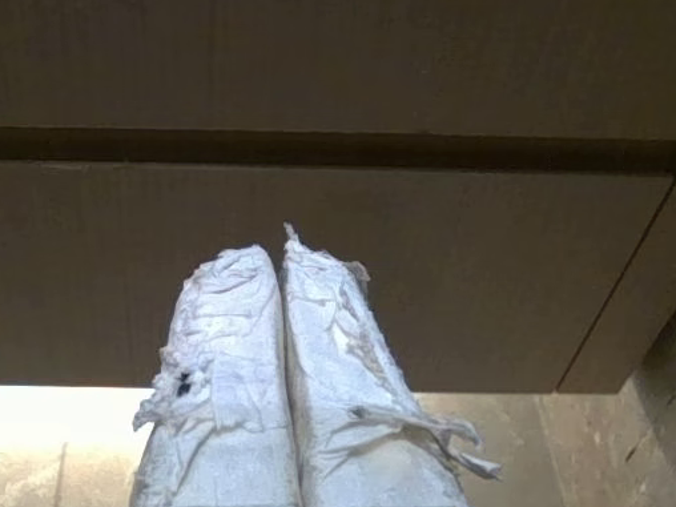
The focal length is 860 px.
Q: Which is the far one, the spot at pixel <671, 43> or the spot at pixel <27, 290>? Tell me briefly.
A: the spot at pixel <27, 290>
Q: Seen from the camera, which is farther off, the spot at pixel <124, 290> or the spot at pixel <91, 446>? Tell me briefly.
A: The spot at pixel <91, 446> sits farther back.
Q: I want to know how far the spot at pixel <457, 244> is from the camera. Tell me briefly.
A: 69.6 centimeters from the camera.
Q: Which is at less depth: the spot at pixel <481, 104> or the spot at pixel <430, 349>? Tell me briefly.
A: Pretty sure it's the spot at pixel <481, 104>.
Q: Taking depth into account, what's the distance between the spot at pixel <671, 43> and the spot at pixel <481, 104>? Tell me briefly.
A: Around 11.7 centimeters.
